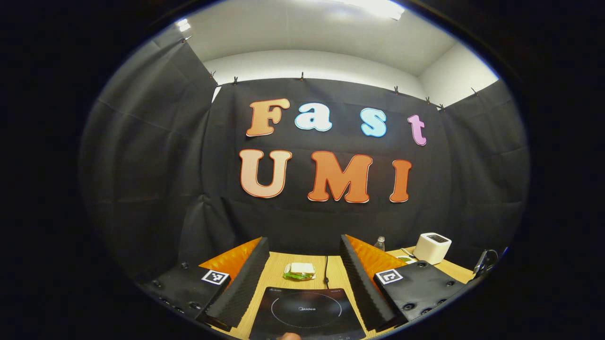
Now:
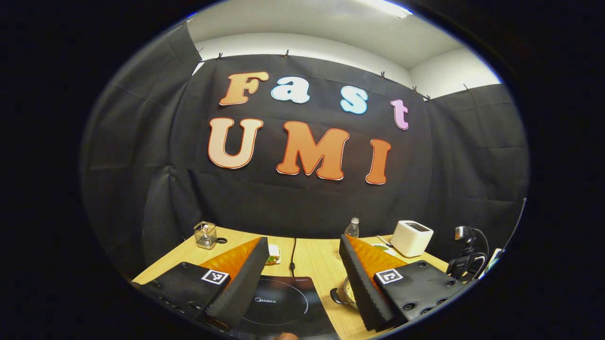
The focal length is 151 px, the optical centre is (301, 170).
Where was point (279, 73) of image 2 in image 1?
[299, 100]
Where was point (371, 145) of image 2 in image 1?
[393, 166]
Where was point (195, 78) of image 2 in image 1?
[216, 105]
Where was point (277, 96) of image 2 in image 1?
[301, 125]
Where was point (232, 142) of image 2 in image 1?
[263, 174]
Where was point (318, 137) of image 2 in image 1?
[344, 165]
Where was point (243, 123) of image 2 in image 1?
[272, 154]
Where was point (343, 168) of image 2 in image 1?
[369, 191]
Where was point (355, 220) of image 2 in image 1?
[381, 238]
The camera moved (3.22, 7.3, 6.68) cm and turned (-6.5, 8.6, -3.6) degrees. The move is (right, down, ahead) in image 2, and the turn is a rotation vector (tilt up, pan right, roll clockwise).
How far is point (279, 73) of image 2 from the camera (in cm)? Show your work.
Match in image 1: (299, 100)
Lens distortion: too large to triangulate
Depth by eye ≈ 75.2 cm
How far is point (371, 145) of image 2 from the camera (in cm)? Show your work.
Match in image 1: (393, 166)
Lens distortion: too large to triangulate
Depth by eye ≈ 81.0 cm
